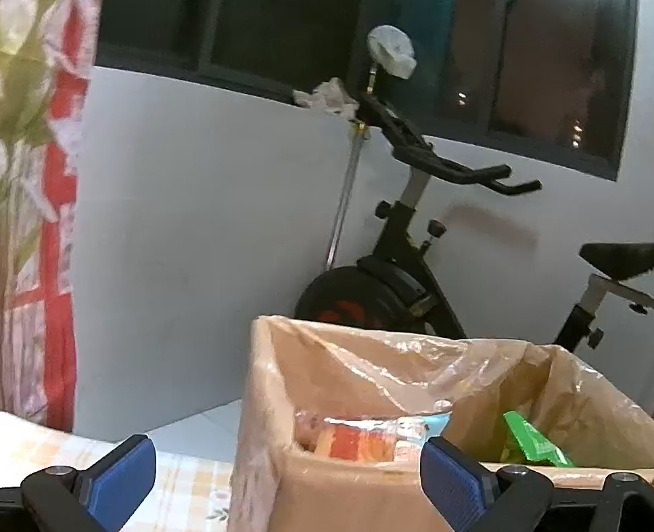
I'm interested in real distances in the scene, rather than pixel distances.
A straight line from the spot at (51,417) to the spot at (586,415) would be 74 cm long.
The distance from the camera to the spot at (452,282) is 156 cm.
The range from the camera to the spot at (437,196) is 155 cm.
